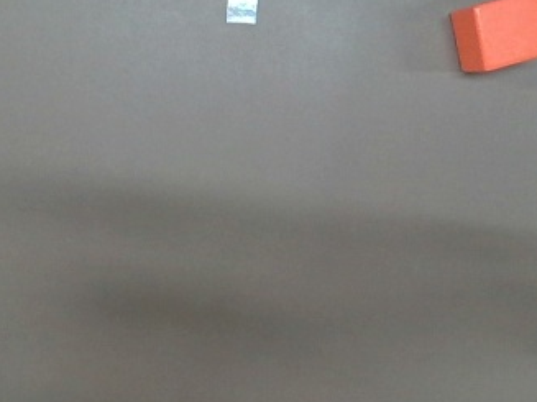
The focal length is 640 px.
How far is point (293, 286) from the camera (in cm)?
56.1
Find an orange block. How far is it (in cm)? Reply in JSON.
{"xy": [501, 33], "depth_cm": 46.3}
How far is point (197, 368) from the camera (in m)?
0.579
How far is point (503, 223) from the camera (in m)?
0.545
